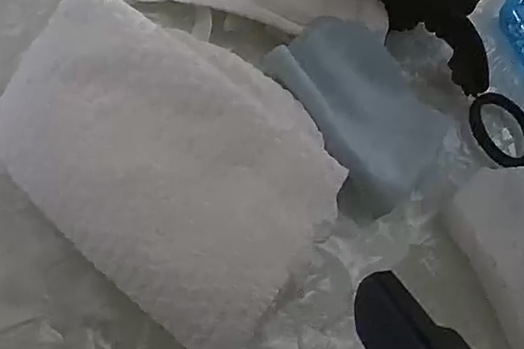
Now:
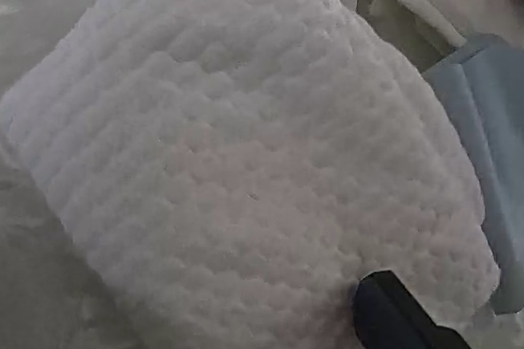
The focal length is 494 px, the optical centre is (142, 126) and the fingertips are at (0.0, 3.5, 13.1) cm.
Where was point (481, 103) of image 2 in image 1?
[319, 68]
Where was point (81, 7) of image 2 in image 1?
[15, 69]
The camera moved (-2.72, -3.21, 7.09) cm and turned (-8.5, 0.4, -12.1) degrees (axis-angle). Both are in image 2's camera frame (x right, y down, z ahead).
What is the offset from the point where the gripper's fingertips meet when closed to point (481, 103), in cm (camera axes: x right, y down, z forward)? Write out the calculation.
Match in image 1: (319, 68)
Lens distortion: too large to triangulate
Estimated depth ≈ 13.8 cm
Right of the camera ≈ 11.4 cm
Down from the camera ≈ -0.8 cm
From the fingertips = (right, down, depth) − fingertips = (11.4, -0.8, 13.8) − (0.0, 3.5, 13.1) = (11.4, -4.3, 0.7) cm
If I closed now, would that point be between the fingertips? no
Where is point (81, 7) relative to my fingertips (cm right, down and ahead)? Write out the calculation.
Match in image 1: (15, 69)
Lens distortion: too large to triangulate
Estimated depth ≈ 14.3 cm
Right of the camera = (x − centre x) × depth / focal length = (81 − 142) × 14.3 / 494 = -1.8 cm
Down from the camera = (y − centre y) × depth / focal length = (7 − 126) × 14.3 / 494 = -3.4 cm
From the fingertips = (right, down, depth) − fingertips = (-1.8, -3.4, 14.3) − (0.0, 3.5, 13.1) = (-1.8, -6.9, 1.2) cm
If I closed now, would that point be between the fingertips? no
